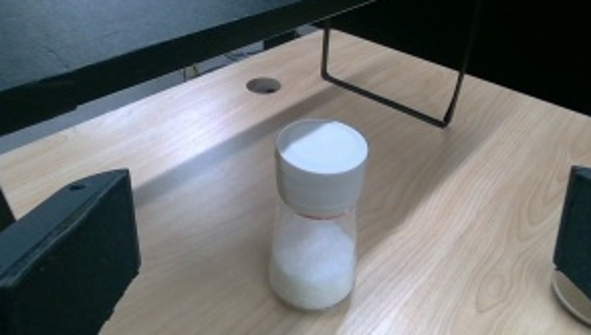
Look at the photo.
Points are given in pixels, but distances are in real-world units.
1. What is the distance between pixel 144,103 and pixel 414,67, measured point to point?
0.508 m
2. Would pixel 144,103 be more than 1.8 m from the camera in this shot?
no
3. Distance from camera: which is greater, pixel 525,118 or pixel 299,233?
pixel 525,118
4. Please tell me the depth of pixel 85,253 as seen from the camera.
0.074 m
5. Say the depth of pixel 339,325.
0.388 m
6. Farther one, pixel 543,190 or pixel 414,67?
pixel 414,67
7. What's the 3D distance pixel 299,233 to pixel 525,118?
0.519 m
